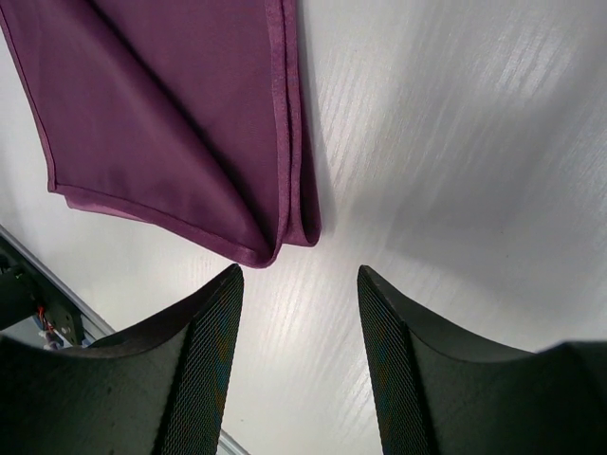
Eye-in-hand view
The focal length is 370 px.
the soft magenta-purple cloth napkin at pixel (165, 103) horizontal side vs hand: left
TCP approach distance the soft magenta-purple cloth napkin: 9 centimeters
